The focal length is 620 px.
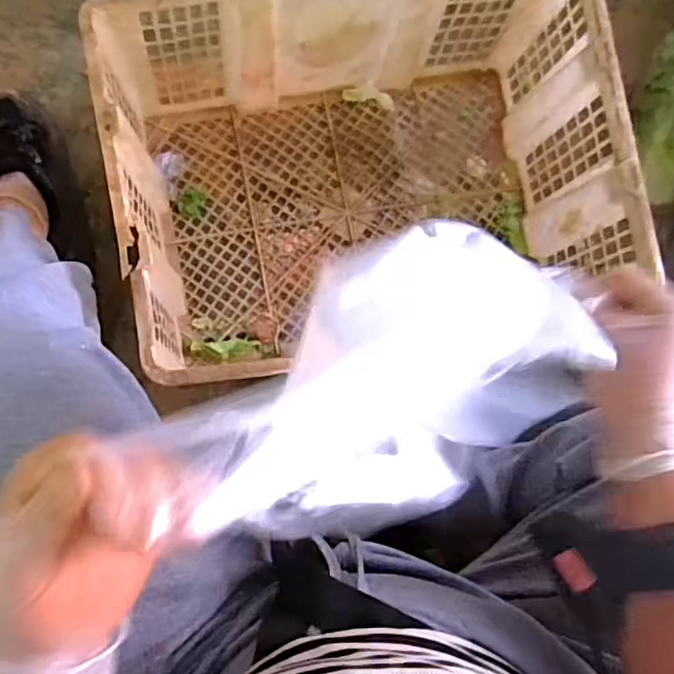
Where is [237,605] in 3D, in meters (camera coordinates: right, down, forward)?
(-0.073, 0.195, 0.426)

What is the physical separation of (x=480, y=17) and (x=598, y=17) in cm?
11.9

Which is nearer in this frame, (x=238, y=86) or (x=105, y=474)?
(x=105, y=474)

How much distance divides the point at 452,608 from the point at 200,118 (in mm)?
573

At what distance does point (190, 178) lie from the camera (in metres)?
0.699

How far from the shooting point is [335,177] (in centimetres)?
72.8

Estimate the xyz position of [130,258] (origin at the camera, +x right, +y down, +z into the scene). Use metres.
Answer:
(-0.177, -0.065, 0.520)

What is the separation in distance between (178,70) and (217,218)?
0.498ft

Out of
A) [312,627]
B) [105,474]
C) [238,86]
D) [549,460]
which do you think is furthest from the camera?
[238,86]

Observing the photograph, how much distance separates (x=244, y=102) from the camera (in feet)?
2.333

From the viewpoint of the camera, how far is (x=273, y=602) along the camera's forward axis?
0.424 metres

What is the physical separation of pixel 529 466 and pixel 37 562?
42.1 cm

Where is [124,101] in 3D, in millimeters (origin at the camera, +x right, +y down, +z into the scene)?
(-216, -232, 629)

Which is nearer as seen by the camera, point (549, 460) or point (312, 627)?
point (312, 627)

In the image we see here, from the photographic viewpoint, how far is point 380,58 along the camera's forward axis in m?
0.714

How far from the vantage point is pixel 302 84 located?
2.411ft

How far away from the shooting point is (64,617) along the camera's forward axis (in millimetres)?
230

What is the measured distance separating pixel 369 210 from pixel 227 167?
167 millimetres

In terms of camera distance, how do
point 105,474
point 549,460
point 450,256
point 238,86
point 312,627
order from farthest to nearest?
point 238,86 > point 549,460 > point 312,627 > point 450,256 > point 105,474

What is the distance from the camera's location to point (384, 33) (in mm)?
677

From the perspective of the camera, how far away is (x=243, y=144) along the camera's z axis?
0.716 meters

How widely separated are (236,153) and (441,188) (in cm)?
23.7

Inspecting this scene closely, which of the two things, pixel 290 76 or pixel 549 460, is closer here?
pixel 549 460
